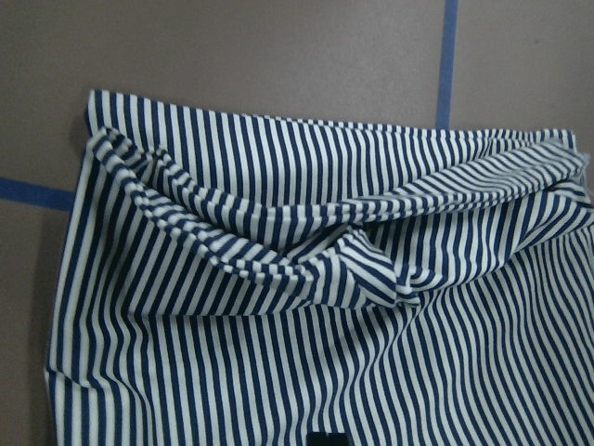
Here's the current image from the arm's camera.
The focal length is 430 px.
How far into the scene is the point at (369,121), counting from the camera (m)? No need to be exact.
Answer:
0.26 meters
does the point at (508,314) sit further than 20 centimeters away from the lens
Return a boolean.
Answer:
true
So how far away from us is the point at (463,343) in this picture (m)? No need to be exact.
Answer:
0.26 meters
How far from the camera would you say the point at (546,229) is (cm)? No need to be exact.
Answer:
28 centimeters
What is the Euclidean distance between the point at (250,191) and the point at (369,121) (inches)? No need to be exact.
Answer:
4 inches
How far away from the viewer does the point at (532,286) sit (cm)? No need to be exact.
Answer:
28 centimeters
